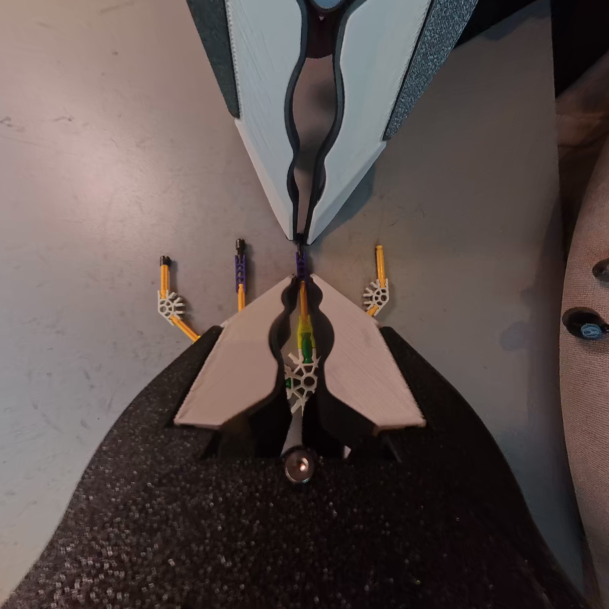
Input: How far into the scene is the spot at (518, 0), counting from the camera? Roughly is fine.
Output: I'd estimate 16 cm.
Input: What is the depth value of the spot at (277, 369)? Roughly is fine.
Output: The spot at (277, 369) sits about 8 cm away.
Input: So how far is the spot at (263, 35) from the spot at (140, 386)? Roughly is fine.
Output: My estimate is 18 cm.
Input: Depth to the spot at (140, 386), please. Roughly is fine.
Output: Looks like 15 cm.
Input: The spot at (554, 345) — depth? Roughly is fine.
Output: Approximately 15 cm.
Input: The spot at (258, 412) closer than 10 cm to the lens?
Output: yes
